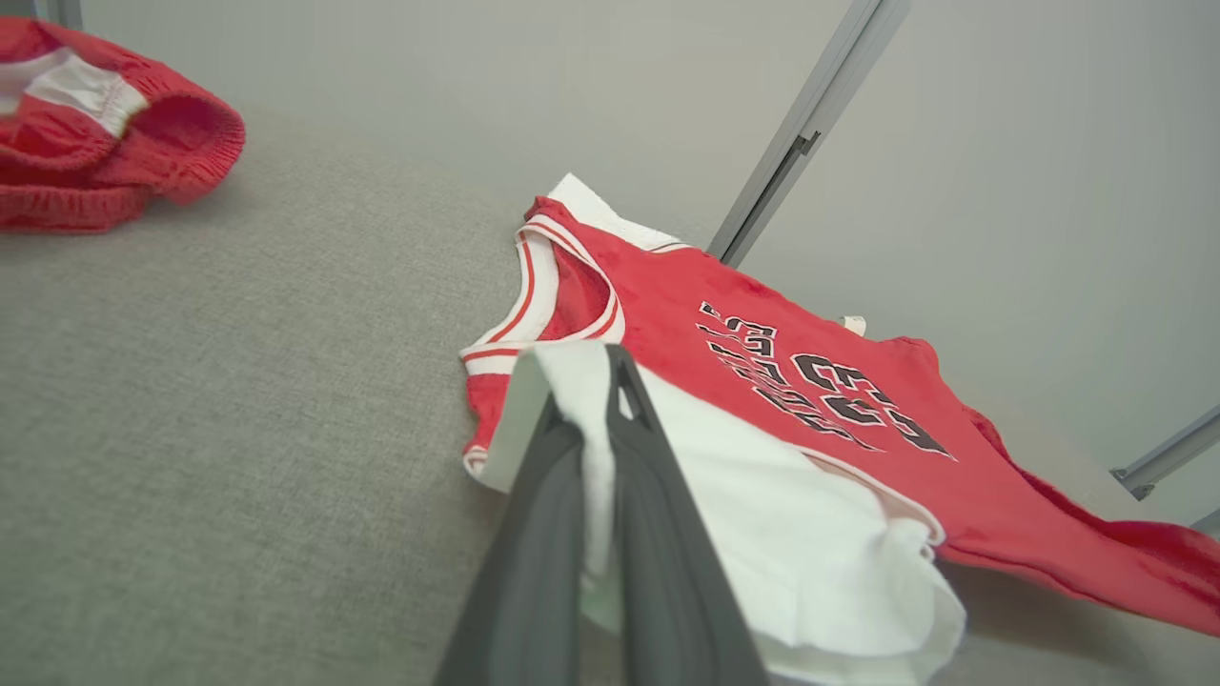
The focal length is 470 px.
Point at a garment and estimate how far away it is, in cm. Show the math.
Pixel: (120, 136)
Endpoints: (122, 49), (122, 221)
Size in pixels = 221 - 49 = 172 px
Actual size ≈ 7.6 cm
Distance = focal length · actual size / size in pixels = 470 · 7.6 / 172 = 20.8 cm
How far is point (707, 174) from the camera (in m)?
0.681
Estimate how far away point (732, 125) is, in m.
0.641
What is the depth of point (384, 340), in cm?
21.6
